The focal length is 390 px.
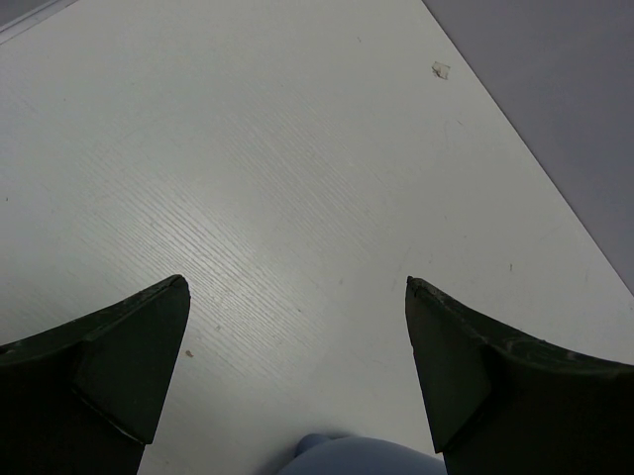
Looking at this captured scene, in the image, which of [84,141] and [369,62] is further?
[369,62]

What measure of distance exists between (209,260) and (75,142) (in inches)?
5.24

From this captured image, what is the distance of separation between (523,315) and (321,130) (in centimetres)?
35.1

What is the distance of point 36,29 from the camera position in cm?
28.5

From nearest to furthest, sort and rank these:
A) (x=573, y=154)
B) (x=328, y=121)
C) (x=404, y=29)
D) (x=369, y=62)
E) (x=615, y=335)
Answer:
(x=328, y=121)
(x=369, y=62)
(x=404, y=29)
(x=573, y=154)
(x=615, y=335)

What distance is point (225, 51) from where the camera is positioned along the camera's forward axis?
351 millimetres

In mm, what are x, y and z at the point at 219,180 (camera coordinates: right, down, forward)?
(-77, -52, 334)

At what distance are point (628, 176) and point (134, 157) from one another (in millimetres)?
580

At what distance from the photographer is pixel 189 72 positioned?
13.15 inches

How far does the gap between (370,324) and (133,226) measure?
0.772 feet

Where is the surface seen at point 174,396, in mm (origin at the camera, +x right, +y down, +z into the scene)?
(-103, 119, 296)

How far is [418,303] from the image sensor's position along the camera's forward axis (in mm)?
131

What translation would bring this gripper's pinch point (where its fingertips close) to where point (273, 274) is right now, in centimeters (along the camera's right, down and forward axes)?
(-2.6, 1.3, 19.6)

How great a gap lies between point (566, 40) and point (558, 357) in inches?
19.33

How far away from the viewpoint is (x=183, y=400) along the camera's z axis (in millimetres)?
298

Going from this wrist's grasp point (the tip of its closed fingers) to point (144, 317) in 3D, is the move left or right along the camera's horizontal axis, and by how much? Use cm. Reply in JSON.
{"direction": "left", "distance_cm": 4.1}

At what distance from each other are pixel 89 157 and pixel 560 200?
0.598 meters

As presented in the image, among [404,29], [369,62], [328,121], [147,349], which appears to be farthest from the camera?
[404,29]

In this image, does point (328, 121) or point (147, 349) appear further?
point (328, 121)

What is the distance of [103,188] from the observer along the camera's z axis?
29.2cm

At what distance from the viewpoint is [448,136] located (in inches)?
18.59

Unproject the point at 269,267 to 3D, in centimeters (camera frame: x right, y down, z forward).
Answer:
(-3.5, 2.3, 34.5)

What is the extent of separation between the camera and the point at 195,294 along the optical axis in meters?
0.313

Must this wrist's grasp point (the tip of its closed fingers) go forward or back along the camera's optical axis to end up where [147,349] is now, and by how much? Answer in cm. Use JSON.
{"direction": "back", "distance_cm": 3.9}

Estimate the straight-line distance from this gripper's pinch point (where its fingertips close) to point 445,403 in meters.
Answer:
0.067

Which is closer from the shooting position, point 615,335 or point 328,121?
point 328,121

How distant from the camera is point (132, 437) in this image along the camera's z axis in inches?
4.04
